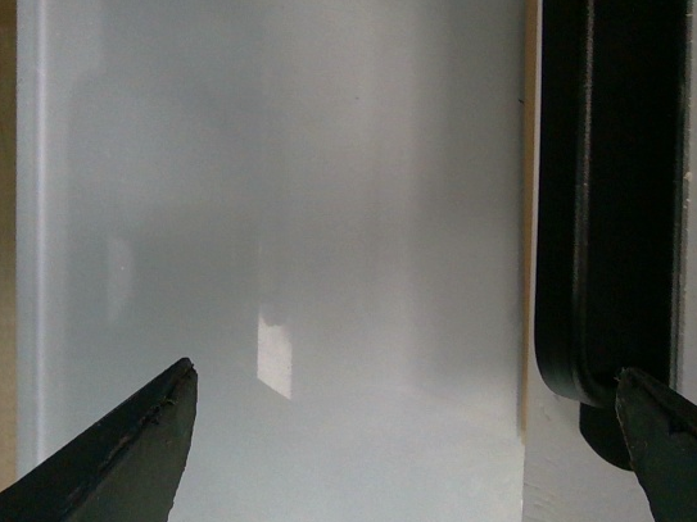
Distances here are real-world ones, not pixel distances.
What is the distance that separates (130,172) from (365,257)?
12.7cm

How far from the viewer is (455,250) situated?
1.051 feet

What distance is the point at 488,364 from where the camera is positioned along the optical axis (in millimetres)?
337

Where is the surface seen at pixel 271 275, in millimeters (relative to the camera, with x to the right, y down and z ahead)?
(-39, 7, 263)

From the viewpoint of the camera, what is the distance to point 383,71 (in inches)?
11.50

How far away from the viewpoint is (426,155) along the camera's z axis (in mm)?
308

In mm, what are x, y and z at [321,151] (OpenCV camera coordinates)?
(-14, -58, 275)

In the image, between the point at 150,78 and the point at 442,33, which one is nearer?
the point at 150,78

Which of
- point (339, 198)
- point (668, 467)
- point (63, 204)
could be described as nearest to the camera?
point (668, 467)

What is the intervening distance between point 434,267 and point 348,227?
0.211 feet

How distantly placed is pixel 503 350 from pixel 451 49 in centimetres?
19.9

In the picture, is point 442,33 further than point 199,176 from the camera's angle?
Yes

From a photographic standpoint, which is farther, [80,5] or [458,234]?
[458,234]

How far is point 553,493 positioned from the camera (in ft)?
0.568

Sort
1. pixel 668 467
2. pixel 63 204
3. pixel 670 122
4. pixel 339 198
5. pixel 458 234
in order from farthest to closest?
pixel 458 234
pixel 339 198
pixel 63 204
pixel 670 122
pixel 668 467

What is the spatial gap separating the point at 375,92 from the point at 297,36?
5.3 cm

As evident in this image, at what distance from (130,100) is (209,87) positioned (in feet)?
0.120

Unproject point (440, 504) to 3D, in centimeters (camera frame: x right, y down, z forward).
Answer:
(5.9, 15.5, 32.0)

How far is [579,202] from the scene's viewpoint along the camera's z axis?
0.126 meters

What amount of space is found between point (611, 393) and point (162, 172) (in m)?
0.201

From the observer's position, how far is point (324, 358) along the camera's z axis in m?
0.278

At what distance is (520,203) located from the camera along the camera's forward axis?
349 mm

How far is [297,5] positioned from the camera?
266 mm
